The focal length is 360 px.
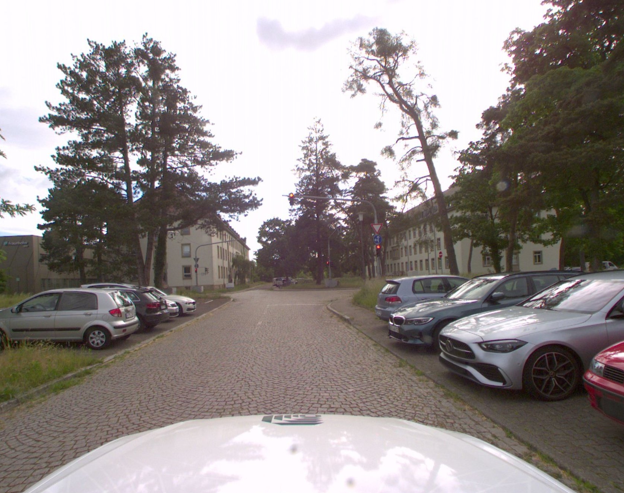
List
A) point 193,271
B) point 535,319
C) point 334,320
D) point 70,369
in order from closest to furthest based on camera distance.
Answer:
point 535,319 → point 70,369 → point 334,320 → point 193,271

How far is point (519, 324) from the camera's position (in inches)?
187

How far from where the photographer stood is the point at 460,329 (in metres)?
5.20

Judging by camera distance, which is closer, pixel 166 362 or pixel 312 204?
pixel 166 362

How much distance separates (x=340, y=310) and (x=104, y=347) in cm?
984

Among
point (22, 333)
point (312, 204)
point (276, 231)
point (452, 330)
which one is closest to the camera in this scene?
point (452, 330)

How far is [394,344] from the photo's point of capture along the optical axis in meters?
8.27

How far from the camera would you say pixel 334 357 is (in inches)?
273

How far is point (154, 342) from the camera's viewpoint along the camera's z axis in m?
9.85

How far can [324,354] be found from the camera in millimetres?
7184

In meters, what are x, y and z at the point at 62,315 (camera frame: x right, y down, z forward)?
(-6.08, 1.64, 8.30)

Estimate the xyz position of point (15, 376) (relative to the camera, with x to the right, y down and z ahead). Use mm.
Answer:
(-4741, 2040, 5305)

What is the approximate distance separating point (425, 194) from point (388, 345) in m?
21.7

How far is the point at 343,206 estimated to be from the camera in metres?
50.1

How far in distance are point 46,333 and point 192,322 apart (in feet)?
21.9

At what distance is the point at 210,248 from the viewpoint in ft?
187

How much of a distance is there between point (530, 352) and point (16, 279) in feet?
202

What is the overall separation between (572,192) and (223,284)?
53.1m

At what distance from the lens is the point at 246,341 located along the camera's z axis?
29.6 ft

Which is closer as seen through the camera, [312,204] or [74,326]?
[74,326]

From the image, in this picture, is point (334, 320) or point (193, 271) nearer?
point (334, 320)

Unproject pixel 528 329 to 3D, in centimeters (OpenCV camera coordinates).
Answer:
(264, 102, 460)

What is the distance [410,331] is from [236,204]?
24194 mm
